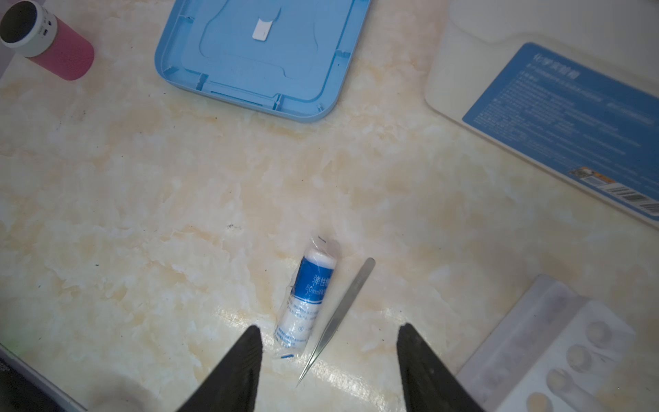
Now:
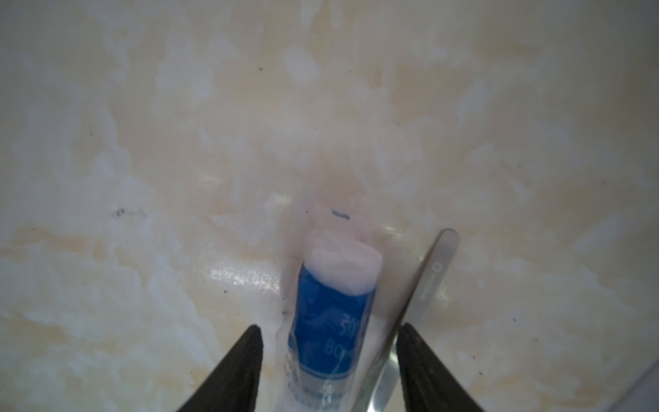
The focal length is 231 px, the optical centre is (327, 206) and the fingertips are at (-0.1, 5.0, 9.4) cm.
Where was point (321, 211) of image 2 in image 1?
[315, 237]
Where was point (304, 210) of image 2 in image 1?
[308, 238]
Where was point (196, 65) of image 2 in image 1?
[278, 174]
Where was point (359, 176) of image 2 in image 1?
[334, 227]
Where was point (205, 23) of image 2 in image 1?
[285, 161]
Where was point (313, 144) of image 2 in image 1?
[317, 211]
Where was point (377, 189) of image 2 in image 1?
[341, 234]
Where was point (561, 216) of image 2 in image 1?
[422, 261]
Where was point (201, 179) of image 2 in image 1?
[268, 218]
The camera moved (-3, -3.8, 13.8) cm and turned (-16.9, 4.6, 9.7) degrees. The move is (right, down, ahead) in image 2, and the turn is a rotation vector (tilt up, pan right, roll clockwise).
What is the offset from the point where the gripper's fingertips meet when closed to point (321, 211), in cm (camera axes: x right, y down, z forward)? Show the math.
In image 1: (315, 237)
Lens distortion: small, but non-square pixels can throw off triangulation
Estimated depth ≈ 11.1 cm
Right of the camera = (x - centre x) × depth / focal length = (321 - 327) × 11.1 / 231 = -0.3 cm
Down from the camera = (y - centre y) × depth / focal length = (211 - 206) × 11.1 / 231 = 0.2 cm
Offset = (right, down, depth) - fingertips = (-0.3, 0.2, 11.1) - (-0.1, 5.0, 9.4) = (-0.2, -4.8, 1.7) cm
Between the fingers? no
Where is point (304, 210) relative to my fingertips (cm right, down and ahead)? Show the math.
In image 1: (308, 238)
Lens distortion: small, but non-square pixels can throw off triangulation
Estimated depth ≈ 11.1 cm
Right of the camera = (x - centre x) × depth / focal length = (304 - 327) × 11.1 / 231 = -1.1 cm
Down from the camera = (y - centre y) × depth / focal length = (210 - 206) × 11.1 / 231 = 0.2 cm
Offset = (right, down, depth) - fingertips = (-1.1, 0.2, 11.1) - (-0.1, 5.0, 9.4) = (-1.0, -4.8, 1.7) cm
Between the fingers? no
